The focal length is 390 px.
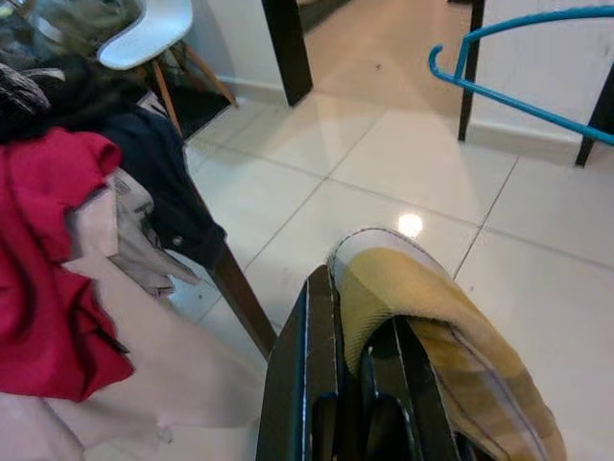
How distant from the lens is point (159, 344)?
18.60 inches

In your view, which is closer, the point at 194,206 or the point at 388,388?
the point at 388,388

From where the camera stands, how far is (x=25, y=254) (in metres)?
0.329

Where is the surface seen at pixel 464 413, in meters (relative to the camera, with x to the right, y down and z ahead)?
(0.033, 0.039, 0.081)

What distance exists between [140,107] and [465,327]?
55.7cm

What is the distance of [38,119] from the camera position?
1.366 ft

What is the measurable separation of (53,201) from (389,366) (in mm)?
370

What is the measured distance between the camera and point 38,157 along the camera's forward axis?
371mm

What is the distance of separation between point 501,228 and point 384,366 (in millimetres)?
1150

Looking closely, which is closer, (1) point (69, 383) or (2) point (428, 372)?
(2) point (428, 372)

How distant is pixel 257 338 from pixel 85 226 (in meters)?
0.510

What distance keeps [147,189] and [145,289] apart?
11.3 cm

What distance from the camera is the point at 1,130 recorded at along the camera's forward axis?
40.1cm

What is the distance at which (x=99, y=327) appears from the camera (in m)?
0.401

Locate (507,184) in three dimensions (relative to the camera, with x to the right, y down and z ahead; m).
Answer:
(0.608, -0.136, 1.180)

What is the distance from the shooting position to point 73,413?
41.6 centimetres

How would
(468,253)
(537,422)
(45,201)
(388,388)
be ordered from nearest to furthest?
(388,388)
(537,422)
(45,201)
(468,253)

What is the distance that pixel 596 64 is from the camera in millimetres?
990

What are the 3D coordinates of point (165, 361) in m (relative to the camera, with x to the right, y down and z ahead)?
(-0.181, 0.167, 0.490)

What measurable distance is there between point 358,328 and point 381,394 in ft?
0.041

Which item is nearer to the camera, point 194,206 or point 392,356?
point 392,356

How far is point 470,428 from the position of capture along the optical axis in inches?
3.22

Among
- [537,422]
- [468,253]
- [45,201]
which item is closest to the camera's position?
[537,422]
